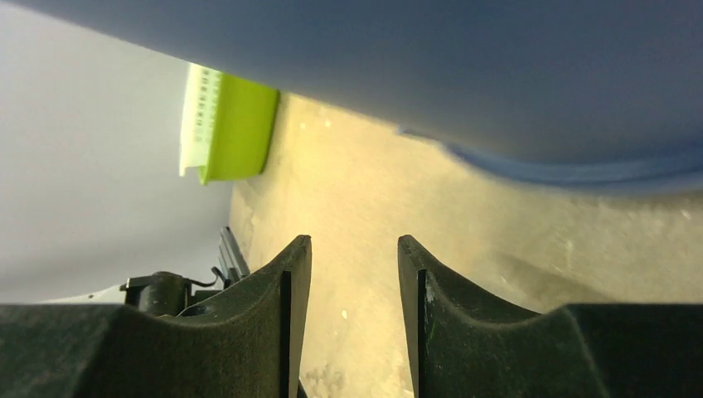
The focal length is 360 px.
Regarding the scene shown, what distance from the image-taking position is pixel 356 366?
0.235 metres

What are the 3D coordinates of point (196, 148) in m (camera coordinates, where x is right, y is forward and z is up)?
(-0.201, 0.443, 0.069)

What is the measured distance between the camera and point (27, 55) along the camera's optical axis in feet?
1.995

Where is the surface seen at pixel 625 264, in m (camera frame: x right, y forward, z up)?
(0.078, 0.104, -0.018)

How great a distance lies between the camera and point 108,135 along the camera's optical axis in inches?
26.85

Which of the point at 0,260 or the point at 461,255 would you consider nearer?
the point at 461,255

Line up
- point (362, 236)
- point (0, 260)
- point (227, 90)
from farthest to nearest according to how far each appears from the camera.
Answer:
point (0, 260)
point (227, 90)
point (362, 236)

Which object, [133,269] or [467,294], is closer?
[467,294]

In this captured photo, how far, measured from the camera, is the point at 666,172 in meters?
0.097

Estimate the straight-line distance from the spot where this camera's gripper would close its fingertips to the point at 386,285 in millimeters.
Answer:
74

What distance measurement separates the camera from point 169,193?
0.752m

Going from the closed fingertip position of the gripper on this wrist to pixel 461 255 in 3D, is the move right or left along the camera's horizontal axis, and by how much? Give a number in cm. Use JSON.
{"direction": "right", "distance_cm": 4.8}

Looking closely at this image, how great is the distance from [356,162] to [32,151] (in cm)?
69.9

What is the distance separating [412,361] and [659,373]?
3.37 inches

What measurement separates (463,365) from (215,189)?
0.806 meters

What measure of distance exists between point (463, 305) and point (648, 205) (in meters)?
0.068

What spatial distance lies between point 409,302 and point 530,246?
0.053 metres

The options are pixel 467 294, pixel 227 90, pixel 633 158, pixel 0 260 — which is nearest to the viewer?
pixel 467 294

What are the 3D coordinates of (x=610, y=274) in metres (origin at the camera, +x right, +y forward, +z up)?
(0.076, 0.107, -0.021)

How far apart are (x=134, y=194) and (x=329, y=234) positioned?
0.610 meters

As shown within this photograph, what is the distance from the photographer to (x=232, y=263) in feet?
2.169

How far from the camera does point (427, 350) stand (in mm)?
87

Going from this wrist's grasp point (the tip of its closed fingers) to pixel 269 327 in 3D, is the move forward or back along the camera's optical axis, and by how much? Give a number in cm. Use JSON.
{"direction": "back", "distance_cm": 7.2}

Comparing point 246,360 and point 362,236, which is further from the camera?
point 362,236

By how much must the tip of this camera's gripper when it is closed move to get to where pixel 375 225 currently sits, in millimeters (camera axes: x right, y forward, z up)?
(13, 82, 2)

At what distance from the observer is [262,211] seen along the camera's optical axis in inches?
19.98

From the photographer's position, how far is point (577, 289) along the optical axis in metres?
0.115
